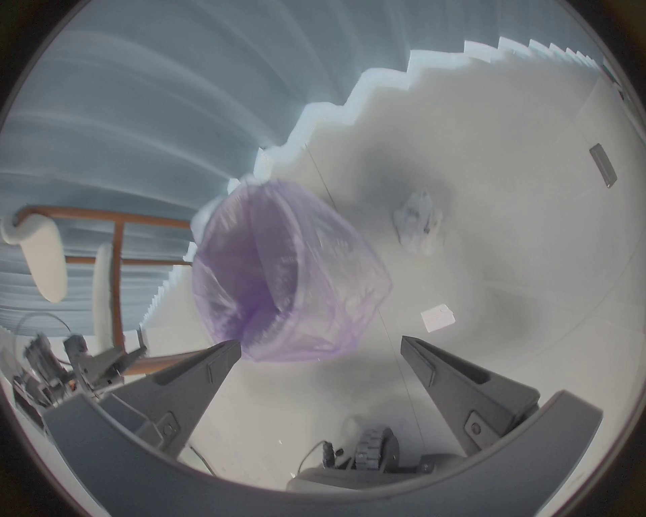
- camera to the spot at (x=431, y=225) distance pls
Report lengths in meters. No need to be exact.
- 0.25m or so.
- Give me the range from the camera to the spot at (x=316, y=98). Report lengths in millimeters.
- Looks like 387mm.
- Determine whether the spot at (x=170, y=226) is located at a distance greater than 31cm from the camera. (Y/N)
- Y
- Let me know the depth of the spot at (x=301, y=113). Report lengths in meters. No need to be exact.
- Estimated at 0.45m.
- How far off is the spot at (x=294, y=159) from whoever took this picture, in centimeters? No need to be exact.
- Depth: 47cm.
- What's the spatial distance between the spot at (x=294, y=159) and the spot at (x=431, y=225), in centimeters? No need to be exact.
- It's about 42cm.
